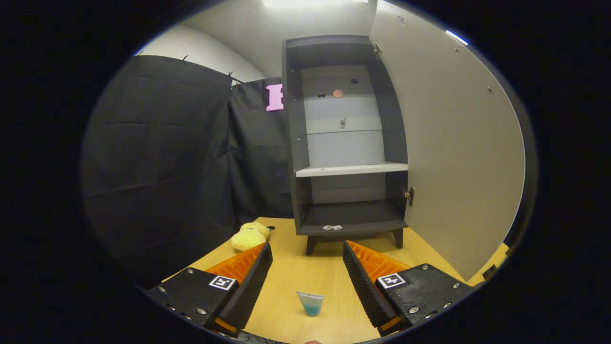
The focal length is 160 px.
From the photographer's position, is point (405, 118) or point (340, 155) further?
point (340, 155)

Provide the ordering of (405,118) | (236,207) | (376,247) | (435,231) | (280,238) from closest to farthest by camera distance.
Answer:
(435,231) < (405,118) < (376,247) < (280,238) < (236,207)

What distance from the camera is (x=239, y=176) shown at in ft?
3.290

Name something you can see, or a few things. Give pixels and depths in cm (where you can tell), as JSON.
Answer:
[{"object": "yellow plush toy", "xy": [250, 236], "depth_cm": 47.5}, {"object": "cabinet door", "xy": [453, 157]}, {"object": "light wooden tabletop", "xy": [315, 272], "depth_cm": 36.8}, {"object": "pale shelf", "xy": [352, 169], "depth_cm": 41.9}, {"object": "little blue-tinted cup", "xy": [310, 303]}]

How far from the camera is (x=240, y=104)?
1.065 metres

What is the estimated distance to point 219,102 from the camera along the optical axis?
0.997m

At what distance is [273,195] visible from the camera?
1.003 metres

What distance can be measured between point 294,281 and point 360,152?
24.05 inches

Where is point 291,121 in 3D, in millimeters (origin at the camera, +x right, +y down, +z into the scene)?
(-52, -191, 427)

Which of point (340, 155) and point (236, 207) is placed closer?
point (340, 155)

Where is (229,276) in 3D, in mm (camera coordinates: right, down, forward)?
(-56, 78, 76)

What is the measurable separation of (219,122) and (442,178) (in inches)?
51.90

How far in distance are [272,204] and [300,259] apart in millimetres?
619

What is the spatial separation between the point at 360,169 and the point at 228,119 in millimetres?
1120

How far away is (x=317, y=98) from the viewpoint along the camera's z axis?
651 mm

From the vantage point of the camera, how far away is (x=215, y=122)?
38.29 inches

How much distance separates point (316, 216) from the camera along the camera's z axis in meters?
0.517

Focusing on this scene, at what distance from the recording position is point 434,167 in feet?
0.823
